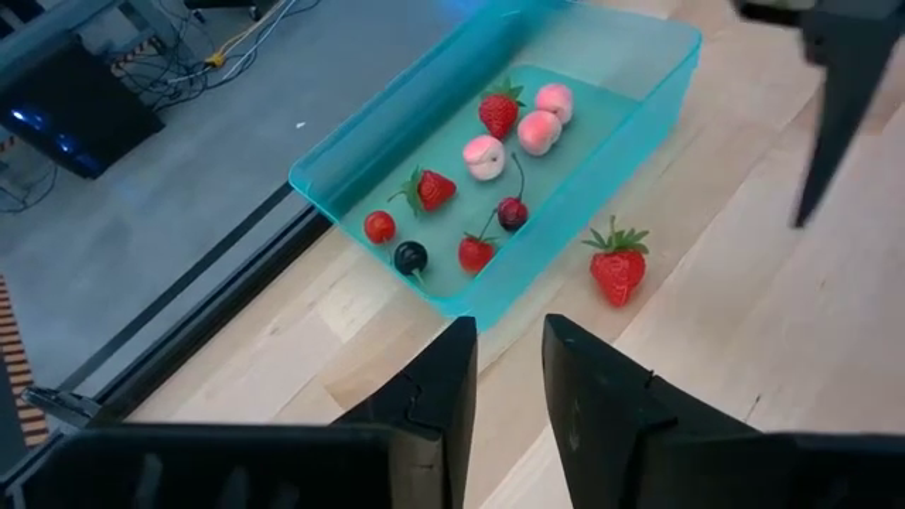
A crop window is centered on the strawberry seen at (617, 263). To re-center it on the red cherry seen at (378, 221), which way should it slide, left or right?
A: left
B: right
A: left
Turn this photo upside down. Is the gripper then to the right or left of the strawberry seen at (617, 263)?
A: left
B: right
B: right
